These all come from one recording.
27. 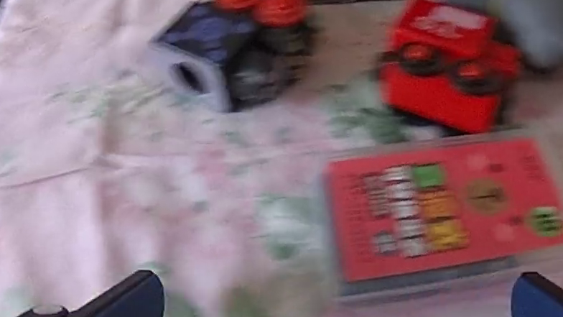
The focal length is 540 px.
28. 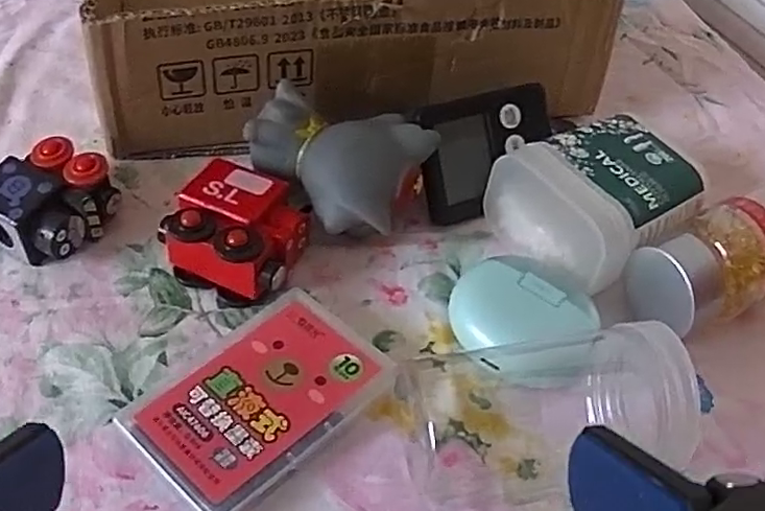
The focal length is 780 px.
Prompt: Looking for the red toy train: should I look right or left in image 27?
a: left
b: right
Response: b

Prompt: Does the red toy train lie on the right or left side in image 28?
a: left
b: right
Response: a

